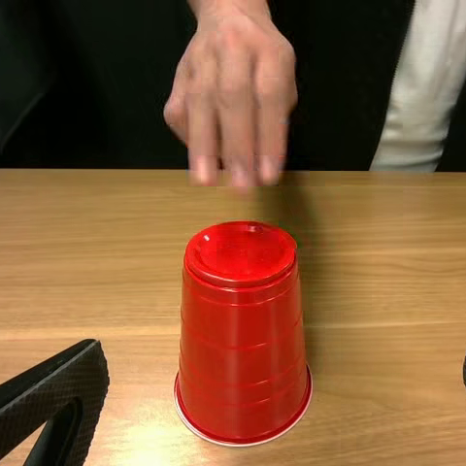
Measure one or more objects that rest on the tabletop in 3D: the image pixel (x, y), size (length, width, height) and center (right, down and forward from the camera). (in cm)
- red plastic cup: [244, 378]; [7.1, 6.7, 11.5]; [0.6, 6.4, 22.4] cm

